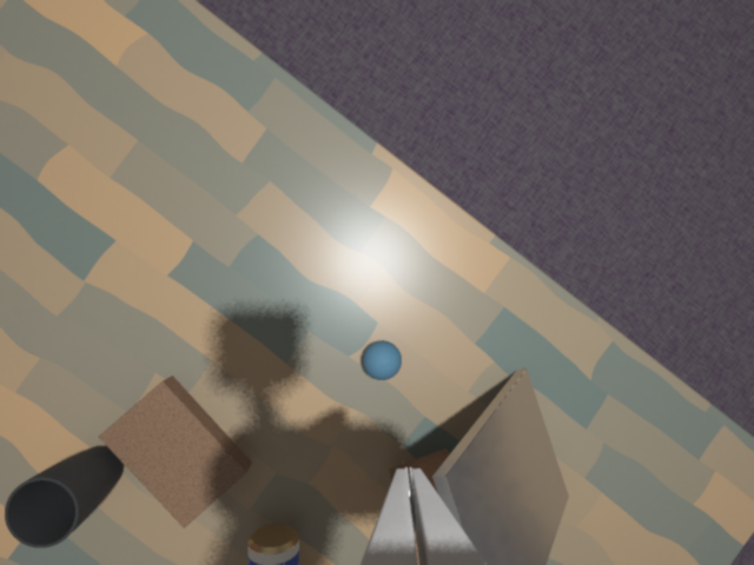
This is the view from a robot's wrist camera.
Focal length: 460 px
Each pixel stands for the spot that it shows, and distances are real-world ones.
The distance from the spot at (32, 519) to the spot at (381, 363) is 0.35 m.
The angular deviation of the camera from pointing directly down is 4°.
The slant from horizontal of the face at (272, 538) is 90°.
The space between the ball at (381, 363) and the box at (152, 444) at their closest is 0.16 m.
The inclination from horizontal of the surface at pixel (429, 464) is 90°.
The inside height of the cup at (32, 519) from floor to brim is 0.09 m.
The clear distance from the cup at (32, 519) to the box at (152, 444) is 0.01 m.
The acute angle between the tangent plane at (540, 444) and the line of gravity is 39°.
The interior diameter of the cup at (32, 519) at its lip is 0.06 m.
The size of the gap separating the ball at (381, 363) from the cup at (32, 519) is 0.28 m.
